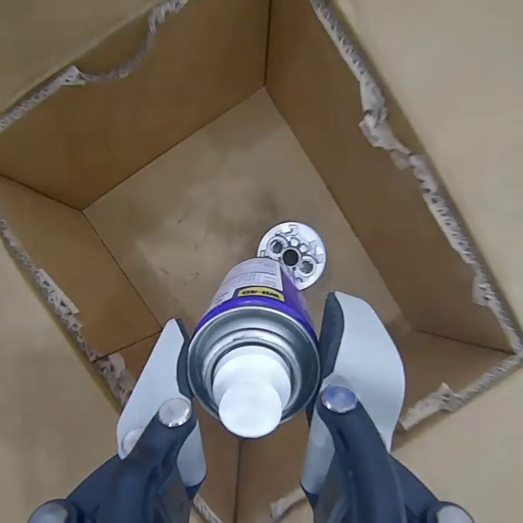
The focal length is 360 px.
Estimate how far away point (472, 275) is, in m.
0.222
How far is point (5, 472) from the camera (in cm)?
20.8
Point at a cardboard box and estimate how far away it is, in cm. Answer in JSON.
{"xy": [433, 92], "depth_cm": 20.3}
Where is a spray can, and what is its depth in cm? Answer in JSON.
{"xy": [253, 361], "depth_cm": 10.0}
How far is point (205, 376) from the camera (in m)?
0.108
